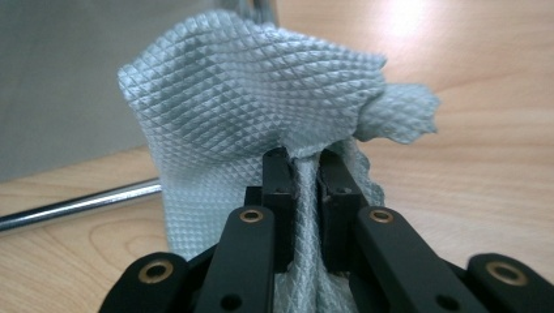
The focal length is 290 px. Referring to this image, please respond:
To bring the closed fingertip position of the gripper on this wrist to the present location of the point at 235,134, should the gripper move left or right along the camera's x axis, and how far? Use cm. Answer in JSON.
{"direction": "left", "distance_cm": 2.2}

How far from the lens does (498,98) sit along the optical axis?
14.2 cm

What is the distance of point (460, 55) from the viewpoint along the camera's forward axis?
159mm

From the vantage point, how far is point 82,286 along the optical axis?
121 mm

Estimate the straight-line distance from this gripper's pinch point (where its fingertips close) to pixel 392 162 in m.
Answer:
0.049

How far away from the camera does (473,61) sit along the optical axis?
0.156 m

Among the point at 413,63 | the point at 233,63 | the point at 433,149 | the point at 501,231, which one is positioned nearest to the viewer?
the point at 233,63

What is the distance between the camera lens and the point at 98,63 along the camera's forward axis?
7.79 inches

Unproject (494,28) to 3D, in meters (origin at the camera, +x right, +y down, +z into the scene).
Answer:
(0.129, -0.076, 0.167)

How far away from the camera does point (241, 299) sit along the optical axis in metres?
0.047

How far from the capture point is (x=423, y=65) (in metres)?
0.159

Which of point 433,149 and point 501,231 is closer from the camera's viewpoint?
point 501,231

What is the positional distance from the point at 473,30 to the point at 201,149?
0.176 meters

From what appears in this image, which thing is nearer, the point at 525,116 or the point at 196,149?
the point at 196,149

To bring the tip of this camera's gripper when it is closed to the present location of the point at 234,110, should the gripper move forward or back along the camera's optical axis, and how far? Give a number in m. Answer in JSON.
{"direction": "back", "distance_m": 0.024}

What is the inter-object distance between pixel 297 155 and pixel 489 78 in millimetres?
129

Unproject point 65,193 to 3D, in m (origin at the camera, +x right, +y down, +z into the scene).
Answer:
(-0.109, 0.019, 0.146)

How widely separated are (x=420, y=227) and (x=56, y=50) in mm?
267

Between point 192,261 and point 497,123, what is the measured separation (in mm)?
149

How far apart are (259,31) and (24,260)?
0.485 ft

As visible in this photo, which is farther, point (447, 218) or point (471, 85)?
point (471, 85)

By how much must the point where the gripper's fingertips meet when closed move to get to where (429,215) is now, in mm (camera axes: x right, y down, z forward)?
(55, 18, 5)

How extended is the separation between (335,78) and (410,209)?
0.073 metres

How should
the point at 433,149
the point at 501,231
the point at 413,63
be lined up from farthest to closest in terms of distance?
the point at 413,63, the point at 433,149, the point at 501,231

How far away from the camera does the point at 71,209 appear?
0.460ft

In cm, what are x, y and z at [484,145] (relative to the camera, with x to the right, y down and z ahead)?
(9.6, -0.5, 13.0)

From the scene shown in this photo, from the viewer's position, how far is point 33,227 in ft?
0.452
